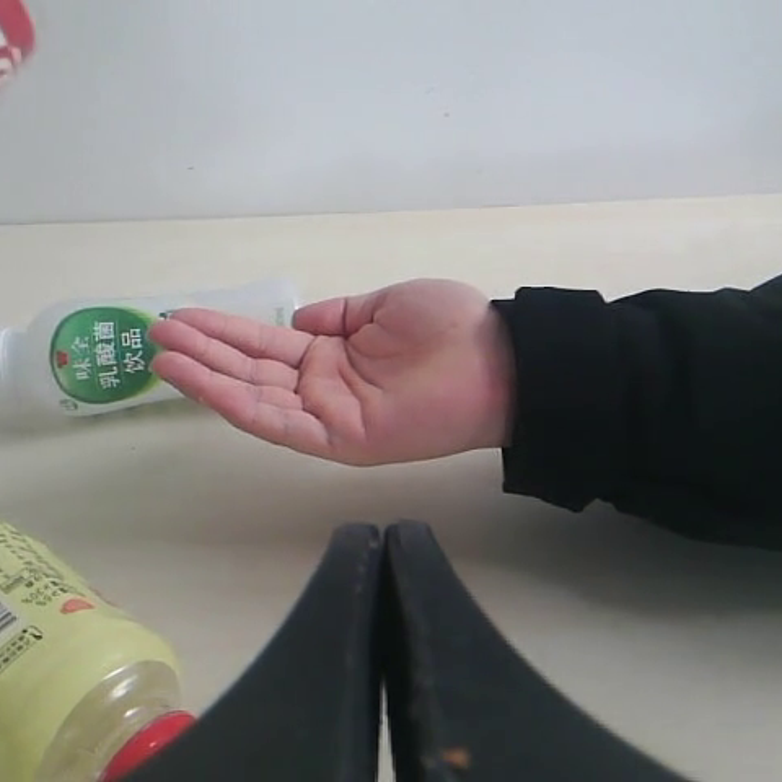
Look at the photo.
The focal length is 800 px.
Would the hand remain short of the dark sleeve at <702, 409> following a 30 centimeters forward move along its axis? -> No.
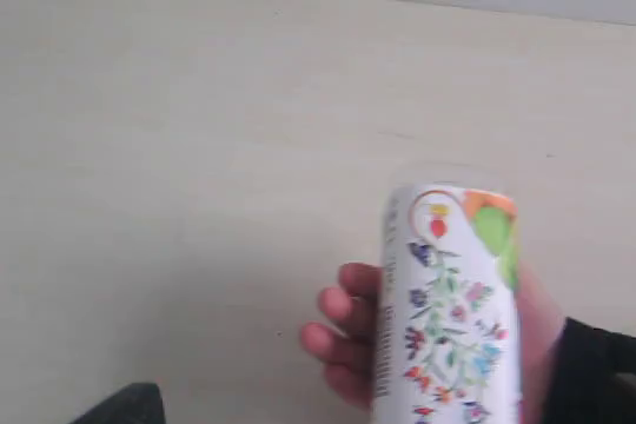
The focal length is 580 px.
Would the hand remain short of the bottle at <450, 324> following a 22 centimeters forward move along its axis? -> No.
